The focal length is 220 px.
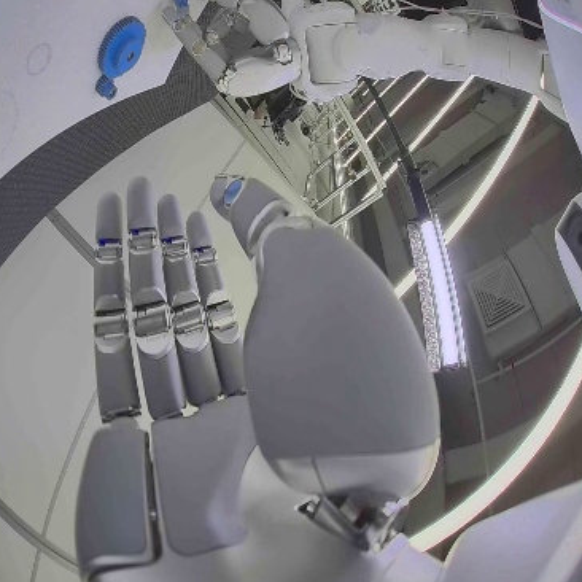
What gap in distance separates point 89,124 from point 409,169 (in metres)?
0.80

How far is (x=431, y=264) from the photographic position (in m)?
0.55

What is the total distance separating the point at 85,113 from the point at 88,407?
115.0cm

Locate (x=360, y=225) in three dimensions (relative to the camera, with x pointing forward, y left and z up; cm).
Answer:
(240.5, -81.9, 60.2)

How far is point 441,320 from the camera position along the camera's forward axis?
510 millimetres

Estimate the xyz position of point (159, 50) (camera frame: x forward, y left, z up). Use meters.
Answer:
(0.180, 0.173, 0.266)

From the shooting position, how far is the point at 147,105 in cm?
26.8

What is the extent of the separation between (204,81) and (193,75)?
95 mm

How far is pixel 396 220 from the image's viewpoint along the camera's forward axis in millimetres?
2108

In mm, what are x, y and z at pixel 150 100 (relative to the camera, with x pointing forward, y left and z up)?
(265, 245, 271)

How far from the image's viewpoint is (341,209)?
85.90 inches

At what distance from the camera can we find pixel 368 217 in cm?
238.0

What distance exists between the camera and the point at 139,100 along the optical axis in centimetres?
23.3

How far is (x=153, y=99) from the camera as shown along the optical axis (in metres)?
0.27

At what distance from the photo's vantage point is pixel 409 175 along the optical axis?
0.60 metres
